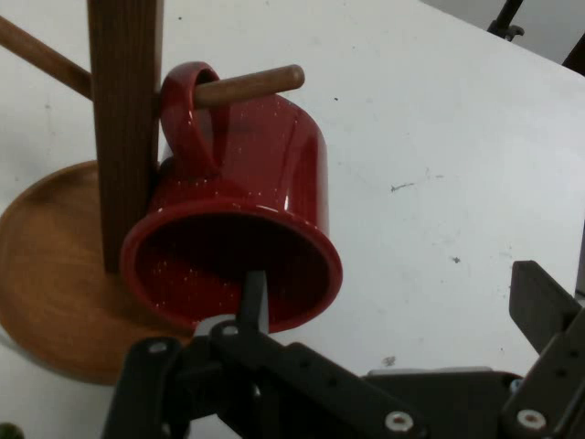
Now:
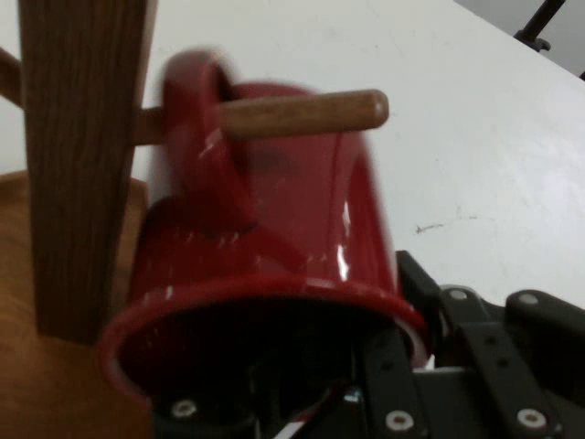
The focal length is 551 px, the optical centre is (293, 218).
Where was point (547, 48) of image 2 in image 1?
[521, 33]
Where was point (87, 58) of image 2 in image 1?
[126, 63]
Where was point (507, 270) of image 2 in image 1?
[469, 215]
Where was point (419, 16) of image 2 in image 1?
[390, 18]
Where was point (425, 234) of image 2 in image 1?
[398, 192]
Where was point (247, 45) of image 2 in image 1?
[245, 58]
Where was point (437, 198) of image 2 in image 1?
[408, 163]
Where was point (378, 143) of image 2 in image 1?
[356, 123]
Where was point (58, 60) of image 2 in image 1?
[111, 66]
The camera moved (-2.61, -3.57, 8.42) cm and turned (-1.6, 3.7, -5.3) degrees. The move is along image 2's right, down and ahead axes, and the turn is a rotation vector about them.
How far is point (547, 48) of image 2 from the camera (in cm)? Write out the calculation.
In image 1: (521, 33)
Lens distortion: small
With the camera's turn undone = (521, 33) rotated by (1.6, -3.7, 5.3) degrees = (499, 41)
Parallax in x = 499 - 547 = -48 px
Pixels from centre = 499 - 293 = 206 px
Depth = (focal length × move right - pixels from centre × move ahead) / parallax = (551 × (-2.61) - 206 × 8.42) / (-48) = (-1438.11 - 1734.52) / (-48) = -3172.63 / (-48) = 66.1 cm
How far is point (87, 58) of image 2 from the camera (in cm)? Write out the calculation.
In image 1: (126, 63)
Lens distortion: small
With the camera's turn undone = (126, 63) rotated by (1.6, -3.7, 5.3) degrees = (101, 26)
Parallax in y = 26 - 58 = -32 px
Pixels from centre = 26 - 218 = -192 px
Depth = (focal length × move down - pixels from centre × move ahead) / parallax = (551 × (-3.57) - (-192) × 8.42) / (-32) = (-1967.07 - (-1616.64)) / (-32) = -350.43 / (-32) = 11.0 cm
